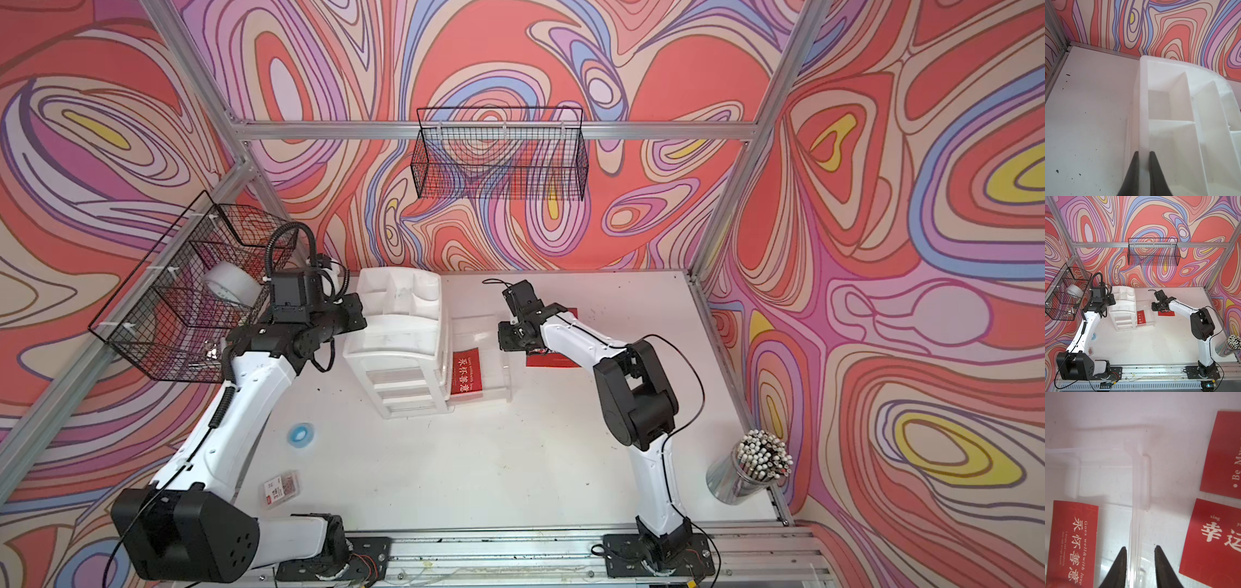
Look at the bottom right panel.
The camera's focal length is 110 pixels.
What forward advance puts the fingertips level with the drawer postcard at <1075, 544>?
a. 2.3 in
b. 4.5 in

a

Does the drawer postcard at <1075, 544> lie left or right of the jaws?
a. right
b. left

b

